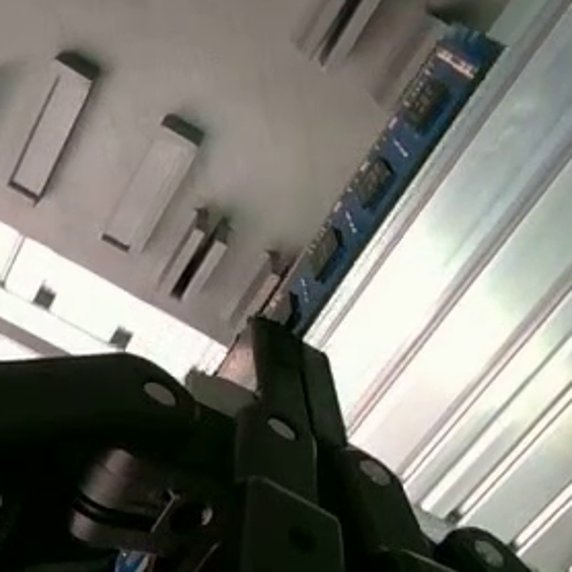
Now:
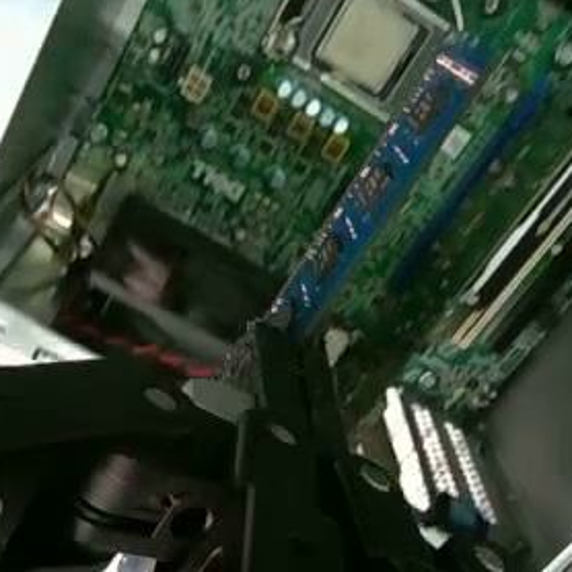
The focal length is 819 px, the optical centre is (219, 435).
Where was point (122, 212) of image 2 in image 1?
out of view
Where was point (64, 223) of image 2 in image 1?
out of view
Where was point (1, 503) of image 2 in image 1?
on the gripper
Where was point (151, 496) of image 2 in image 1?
moved
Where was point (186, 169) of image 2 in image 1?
out of view
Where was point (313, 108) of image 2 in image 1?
out of view
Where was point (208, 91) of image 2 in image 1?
out of view
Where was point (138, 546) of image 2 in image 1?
on the gripper
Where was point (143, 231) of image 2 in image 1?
out of view
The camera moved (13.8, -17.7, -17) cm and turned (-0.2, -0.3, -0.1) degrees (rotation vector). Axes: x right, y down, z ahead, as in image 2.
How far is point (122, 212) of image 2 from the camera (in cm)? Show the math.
Same point in image 1: out of view, so can't triangulate
Estimated depth ≈ 31.7 cm
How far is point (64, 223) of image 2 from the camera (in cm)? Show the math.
Same point in image 1: out of view, so can't triangulate
Estimated depth ≈ 33.9 cm
